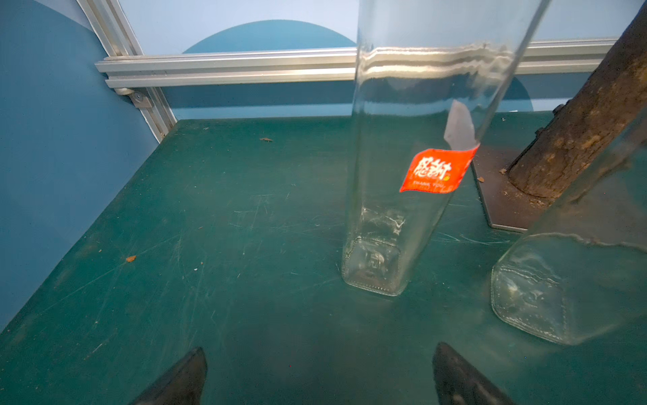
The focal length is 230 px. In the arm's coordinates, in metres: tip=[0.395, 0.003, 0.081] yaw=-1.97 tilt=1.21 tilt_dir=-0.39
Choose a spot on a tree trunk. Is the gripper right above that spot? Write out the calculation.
Tree trunk: at (542, 162)
Spot straight below the gripper: (322, 382)
Offset right in the image ≈ 0.220 m
Offset up in the image ≈ 0.161 m
Image right, in the arm's axes = (cos(yaw), sin(yaw)) = (cos(-1.97), sin(-1.97)) = (-0.389, -0.921)
Image up, in the arm's axes = (-sin(yaw), cos(yaw)) = (0.921, -0.389)
Move = offset right · image right + offset up · image up = 0.220 · (-0.389, -0.921) + 0.161 · (0.921, -0.389) = (0.063, -0.265) m
Goal = tip + move = (0.395, 0.003) + (0.063, -0.265) = (0.458, -0.262) m
Length of the move = √(0.063² + (-0.265)²) = 0.272 m
Lined up (within 0.02 m)? 0.272 ≥ 0.02, so no
